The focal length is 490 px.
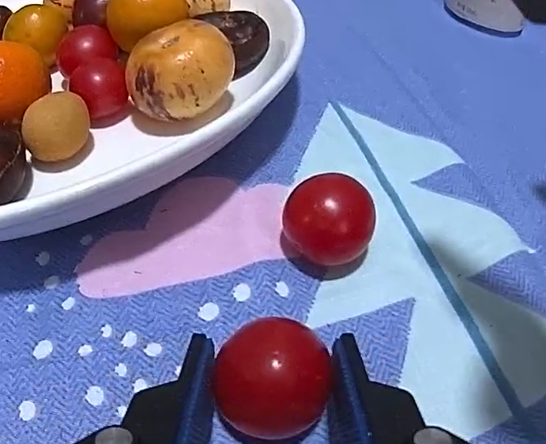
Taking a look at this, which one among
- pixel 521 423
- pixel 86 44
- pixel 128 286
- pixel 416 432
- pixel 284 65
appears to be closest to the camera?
pixel 416 432

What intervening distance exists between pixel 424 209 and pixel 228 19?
128 millimetres

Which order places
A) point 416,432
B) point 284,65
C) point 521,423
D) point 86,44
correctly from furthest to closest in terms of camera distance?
1. point 86,44
2. point 284,65
3. point 521,423
4. point 416,432

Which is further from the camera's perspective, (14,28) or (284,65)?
(14,28)

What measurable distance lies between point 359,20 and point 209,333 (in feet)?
0.81

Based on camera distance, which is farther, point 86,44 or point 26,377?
point 86,44

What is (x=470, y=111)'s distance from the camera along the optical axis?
0.24 meters

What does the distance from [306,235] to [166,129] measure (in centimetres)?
8.3

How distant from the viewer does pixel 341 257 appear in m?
0.15

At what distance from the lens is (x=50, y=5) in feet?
0.79

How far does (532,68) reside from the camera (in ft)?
0.93

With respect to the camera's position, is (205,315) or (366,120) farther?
(366,120)

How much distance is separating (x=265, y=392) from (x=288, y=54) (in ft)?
0.46

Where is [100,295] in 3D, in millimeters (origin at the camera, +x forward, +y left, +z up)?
(151, 56, -24)

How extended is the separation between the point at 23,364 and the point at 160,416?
7.2 cm

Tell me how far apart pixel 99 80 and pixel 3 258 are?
0.272ft

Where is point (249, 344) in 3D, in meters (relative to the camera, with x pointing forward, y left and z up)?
(0.112, 0.006, -0.029)

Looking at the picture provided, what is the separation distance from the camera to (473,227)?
0.18 metres

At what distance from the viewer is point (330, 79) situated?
0.25 metres

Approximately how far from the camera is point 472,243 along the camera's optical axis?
0.17 m

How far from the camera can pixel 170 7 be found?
0.20 meters

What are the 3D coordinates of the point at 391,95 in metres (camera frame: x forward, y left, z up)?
(0.242, -0.061, 0.065)

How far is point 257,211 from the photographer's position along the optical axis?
0.18 metres
